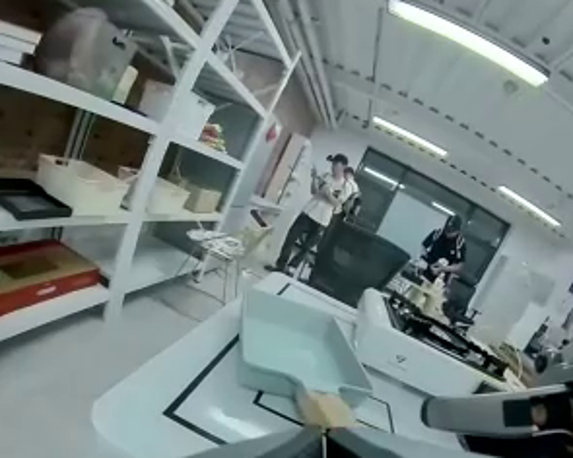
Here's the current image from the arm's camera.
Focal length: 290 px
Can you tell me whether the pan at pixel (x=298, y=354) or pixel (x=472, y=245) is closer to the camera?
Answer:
The pan at pixel (x=298, y=354)
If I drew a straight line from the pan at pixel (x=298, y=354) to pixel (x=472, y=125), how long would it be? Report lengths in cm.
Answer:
421.9 centimetres
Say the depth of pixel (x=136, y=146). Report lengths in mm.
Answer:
2008 millimetres
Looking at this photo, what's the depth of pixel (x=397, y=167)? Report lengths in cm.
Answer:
474.0 centimetres
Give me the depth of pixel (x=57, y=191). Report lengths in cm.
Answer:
99.3 centimetres
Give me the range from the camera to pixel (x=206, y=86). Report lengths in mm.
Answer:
2073 millimetres
